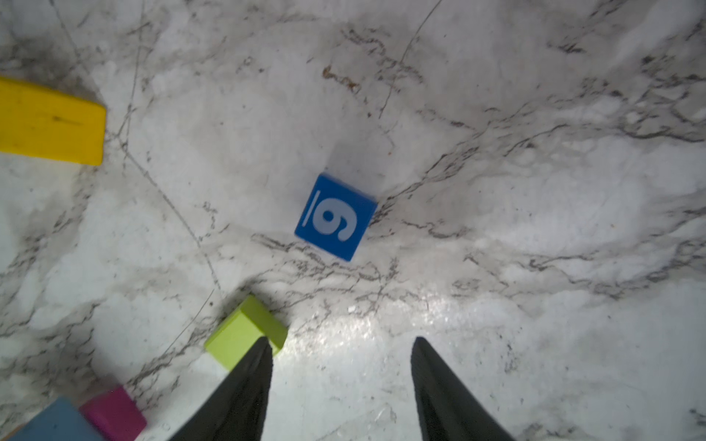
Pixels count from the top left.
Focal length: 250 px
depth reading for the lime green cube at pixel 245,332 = 13 cm
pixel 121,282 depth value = 14 cm
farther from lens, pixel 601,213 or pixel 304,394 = pixel 304,394
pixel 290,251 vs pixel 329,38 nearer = pixel 329,38
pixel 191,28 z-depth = 11 cm
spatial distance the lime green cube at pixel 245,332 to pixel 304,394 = 6 cm
